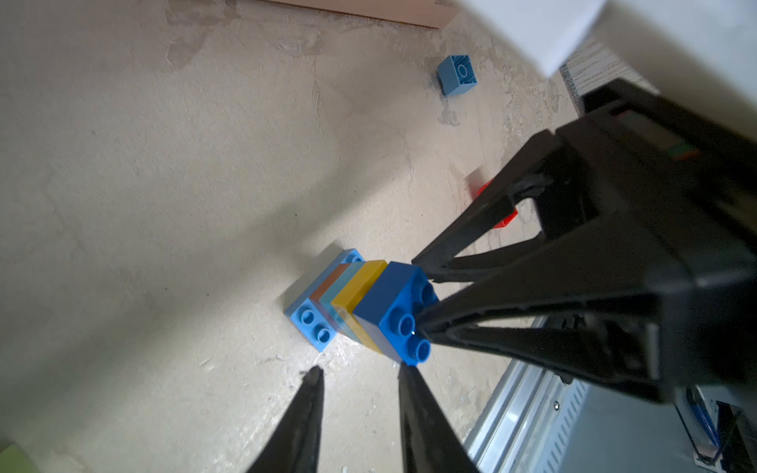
- In 'the dark blue brick near (393,307) is ___ the camera than the loose blue brick near (456,76)', which phrase, farther from or closer to, would make the sentence wrong? Return JSON.
- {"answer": "farther from"}
- Suppose the loose blue brick near (456,76) were placed in the dark blue brick near (393,307)'s spot. Would it appear smaller in the camera image than it does now? Return JSON.
- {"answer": "no"}
- Which edge of the image, right or left, is the gripper closer to than the loose blue brick near (456,76) is? Return JSON.
- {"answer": "left"}
